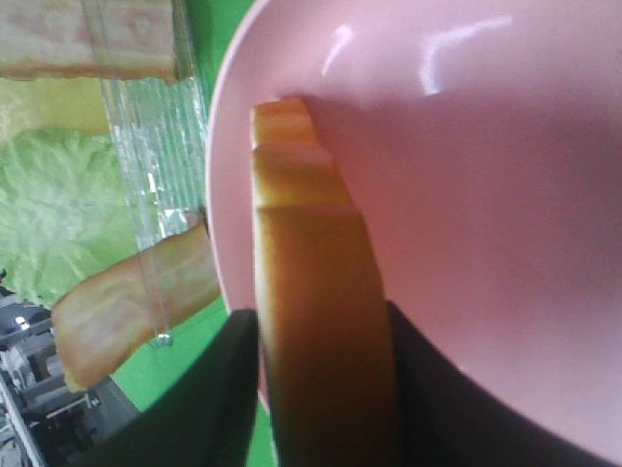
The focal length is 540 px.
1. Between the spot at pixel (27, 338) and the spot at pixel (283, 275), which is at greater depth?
I'd go with the spot at pixel (27, 338).
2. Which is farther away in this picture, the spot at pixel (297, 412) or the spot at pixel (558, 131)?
The spot at pixel (558, 131) is the more distant one.
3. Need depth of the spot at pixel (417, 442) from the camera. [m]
Looks like 0.081 m.
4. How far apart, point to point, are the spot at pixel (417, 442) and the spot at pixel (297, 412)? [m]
It comes to 0.018 m.
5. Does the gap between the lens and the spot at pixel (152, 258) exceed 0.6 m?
Nope
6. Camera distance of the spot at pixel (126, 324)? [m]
Estimated at 0.253 m.
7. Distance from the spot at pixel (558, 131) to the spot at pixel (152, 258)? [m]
Best guess: 0.190 m.
